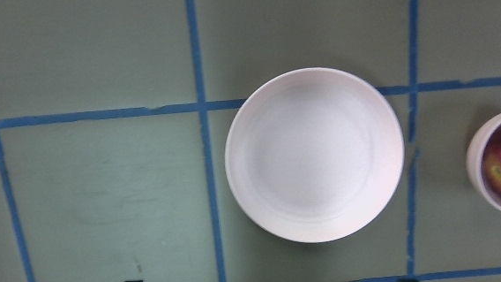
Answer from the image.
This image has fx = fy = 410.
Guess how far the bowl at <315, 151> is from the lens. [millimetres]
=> Around 480 millimetres
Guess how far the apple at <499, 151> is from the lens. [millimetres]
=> Around 456 millimetres
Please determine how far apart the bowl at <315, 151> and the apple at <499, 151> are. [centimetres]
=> Around 20.2 centimetres
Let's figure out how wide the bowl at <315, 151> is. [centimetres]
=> Around 19.9 centimetres
